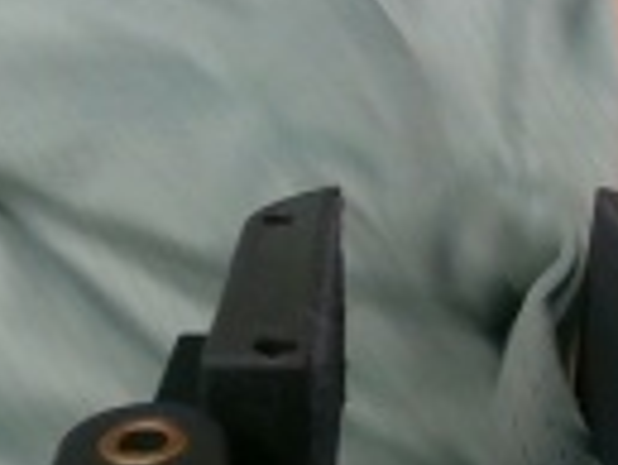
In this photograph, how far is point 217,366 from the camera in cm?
7.5

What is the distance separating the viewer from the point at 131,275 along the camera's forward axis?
16.0 centimetres

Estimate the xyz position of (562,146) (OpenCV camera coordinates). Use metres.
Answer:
(0.041, -0.014, 0.166)

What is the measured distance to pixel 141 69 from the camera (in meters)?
0.179

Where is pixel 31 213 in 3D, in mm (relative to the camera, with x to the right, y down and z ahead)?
(-44, -3, 168)

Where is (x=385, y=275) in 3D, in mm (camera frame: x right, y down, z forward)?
(12, 6, 154)

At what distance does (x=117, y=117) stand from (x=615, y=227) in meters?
0.101

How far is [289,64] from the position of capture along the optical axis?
0.581 feet

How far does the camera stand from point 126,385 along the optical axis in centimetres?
14.7

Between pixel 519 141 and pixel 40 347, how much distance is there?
80mm

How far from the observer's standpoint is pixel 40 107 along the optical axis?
0.579 ft

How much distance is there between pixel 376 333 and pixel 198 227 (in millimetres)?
35

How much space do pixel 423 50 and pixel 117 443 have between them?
0.120m

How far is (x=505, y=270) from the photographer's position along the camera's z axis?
15.1 cm

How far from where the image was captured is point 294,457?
0.075 metres

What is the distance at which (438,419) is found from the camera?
0.438 feet
